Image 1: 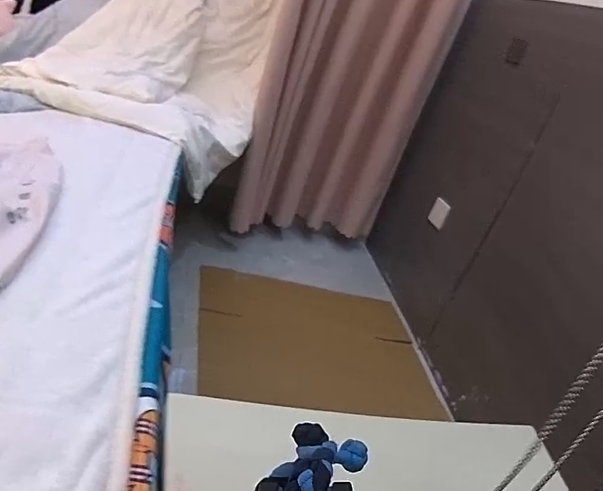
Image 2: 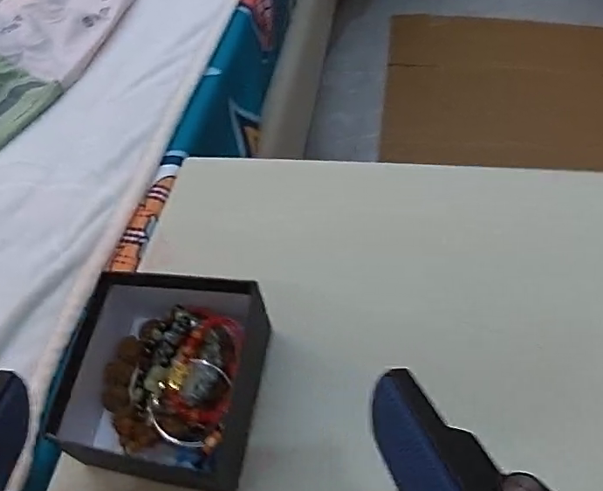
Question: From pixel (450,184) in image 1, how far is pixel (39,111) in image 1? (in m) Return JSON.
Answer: {"answer_m": 1.26}

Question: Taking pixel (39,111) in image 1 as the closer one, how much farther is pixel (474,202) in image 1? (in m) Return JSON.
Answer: {"answer_m": 0.32}

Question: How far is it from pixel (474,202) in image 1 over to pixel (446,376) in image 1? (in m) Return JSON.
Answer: {"answer_m": 0.54}

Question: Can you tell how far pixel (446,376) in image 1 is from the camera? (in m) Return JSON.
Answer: {"answer_m": 1.29}

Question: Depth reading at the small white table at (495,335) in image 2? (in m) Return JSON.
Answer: {"answer_m": 0.33}

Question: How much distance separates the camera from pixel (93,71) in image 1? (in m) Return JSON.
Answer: {"answer_m": 1.20}

